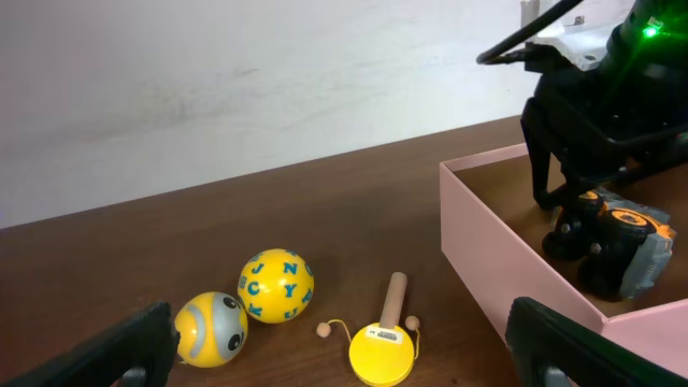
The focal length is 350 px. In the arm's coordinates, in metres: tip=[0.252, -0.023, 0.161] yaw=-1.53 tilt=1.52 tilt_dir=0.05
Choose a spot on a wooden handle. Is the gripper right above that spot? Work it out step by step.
Wooden handle: pixel (398, 284)
Where the gripper would land: below the picture
Error right in the picture ≈ 0.024 m
Error up in the picture ≈ 0.167 m
Picture right, in the arm's axes = (cos(yaw), sin(yaw)) = (cos(-1.53), sin(-1.53)) = (0.041, -0.999)
Picture up, in the arm's axes = (-sin(yaw), cos(yaw)) = (0.999, 0.041)
Move = error right × picture right + error up × picture up = 0.024 × (0.041, -0.999) + 0.167 × (0.999, 0.041) = (0.168, -0.017) m
Target = tip + move = (0.252, -0.023) + (0.168, -0.017) = (0.420, -0.040) m
Distance to move = √(0.168² + (-0.017)²) = 0.169 m
Lined up (within 0.02 m)? 0.169 ≥ 0.02, so no
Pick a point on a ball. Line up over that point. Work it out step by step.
Ball: pixel (275, 280)
Where the gripper would land: below the picture
Error right in the picture ≈ -0.074 m
Error up in the picture ≈ 0.145 m
Picture right, in the arm's axes = (cos(yaw), sin(yaw)) = (cos(-1.53), sin(-1.53)) = (0.041, -0.999)
Picture up, in the arm's axes = (-sin(yaw), cos(yaw)) = (0.999, 0.041)
Move = error right × picture right + error up × picture up = -0.074 × (0.041, -0.999) + 0.145 × (0.999, 0.041) = (0.142, 0.080) m
Target = tip + move = (0.252, -0.023) + (0.142, 0.080) = (0.394, 0.057) m
Distance to move = √(0.142² + 0.080²) = 0.163 m
Lined up already (within 0.02 m)? 0.163 ≥ 0.02, so no
